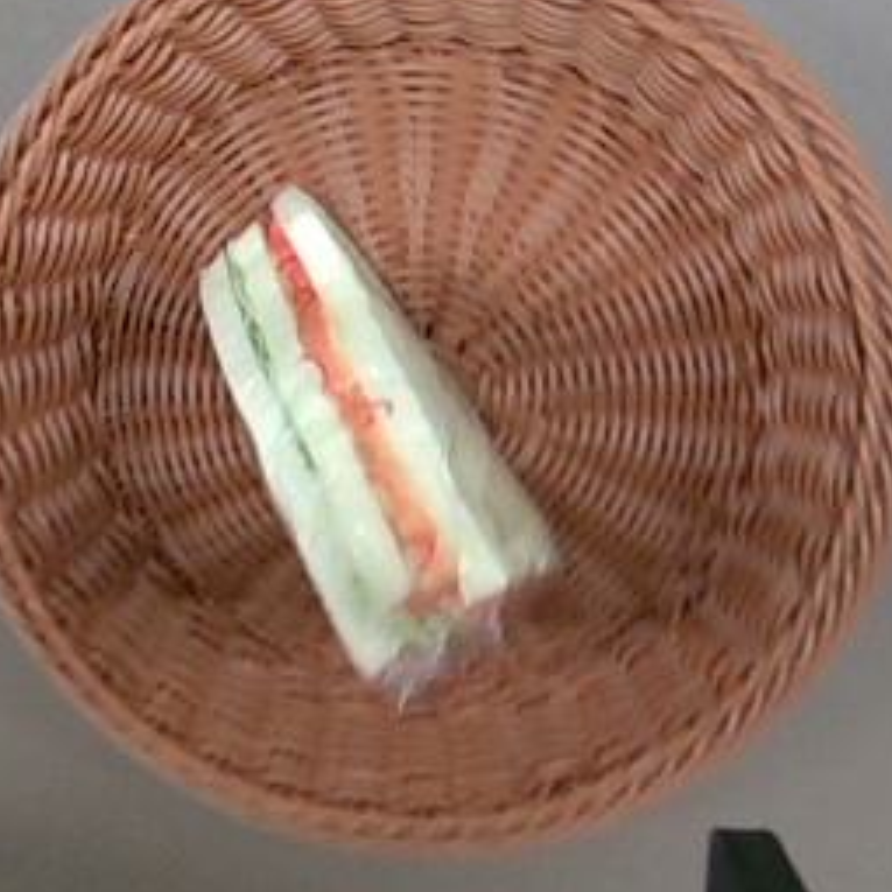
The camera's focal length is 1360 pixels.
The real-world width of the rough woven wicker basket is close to twenty-nine centimetres.
